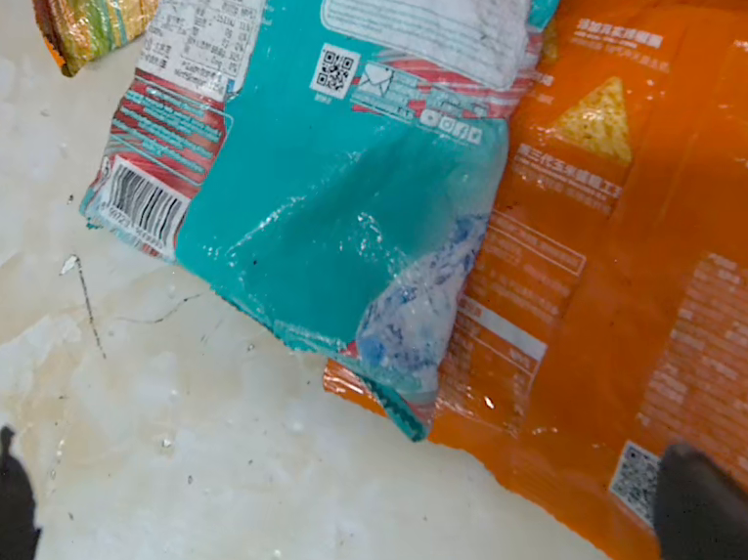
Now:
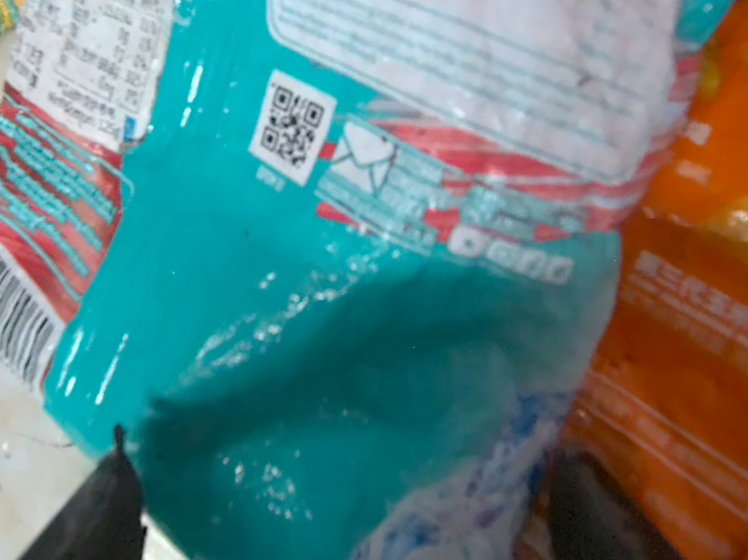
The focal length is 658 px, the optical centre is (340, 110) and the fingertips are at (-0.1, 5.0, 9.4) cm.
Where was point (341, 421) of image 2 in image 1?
[364, 229]
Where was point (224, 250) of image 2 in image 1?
[294, 141]
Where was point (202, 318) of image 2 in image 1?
[280, 179]
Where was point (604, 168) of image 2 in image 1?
[495, 81]
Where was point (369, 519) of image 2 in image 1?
[377, 285]
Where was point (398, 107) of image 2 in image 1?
[394, 52]
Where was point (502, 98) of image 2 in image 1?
[445, 44]
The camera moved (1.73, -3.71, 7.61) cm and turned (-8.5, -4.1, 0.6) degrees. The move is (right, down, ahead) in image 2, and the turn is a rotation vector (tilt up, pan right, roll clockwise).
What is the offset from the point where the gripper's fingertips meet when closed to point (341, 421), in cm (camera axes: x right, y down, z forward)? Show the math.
In image 1: (364, 229)
Lens distortion: small
Without the rotation = (364, 229) rotated by (8.5, 4.1, -0.6) degrees = (411, 130)
Parallax in y = 130 - 421 = -291 px
Pixels from centre = 130 - 110 = 20 px
Depth = (focal length * move down - pixels from centre * move ahead) / parallax = (658 * (-3.71) - 20 * 7.61) / (-291) = (-2441.18 - 152.2) / (-291) = -2593.38 / (-291) = 8.9 cm
Right of the camera: about 0.0 cm
Down from the camera: about 4.0 cm
From the fingertips = (right, down, depth) - fingertips = (0.0, 4.0, 8.9) - (-0.1, 5.0, 9.4) = (0.1, -1.0, -0.5) cm
Between the fingers? maybe
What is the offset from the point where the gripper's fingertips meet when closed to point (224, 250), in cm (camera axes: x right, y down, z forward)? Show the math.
In image 1: (294, 141)
Lens distortion: small
Without the rotation = (294, 141) rotated by (8.5, 4.1, -0.6) degrees = (341, 43)
Parallax in y = 43 - 250 = -207 px
Pixels from centre = 43 - 110 = -67 px
Depth = (focal length * move down - pixels from centre * move ahead) / parallax = (658 * (-3.71) - (-67) * 7.61) / (-207) = (-2441.18 - (-509.87)) / (-207) = -1931.31 / (-207) = 9.3 cm
Right of the camera = (x - centre x) * depth / focal length = (224 - 340) * 9.3 / 658 = -1.6 cm
Down from the camera = (y - centre y) * depth / focal length = (250 - 110) * 9.3 / 658 = 2.0 cm
From the fingertips = (right, down, depth) - fingertips = (-1.6, 2.0, 9.3) - (-0.1, 5.0, 9.4) = (-1.5, -3.0, -0.1) cm
Between the fingers? no
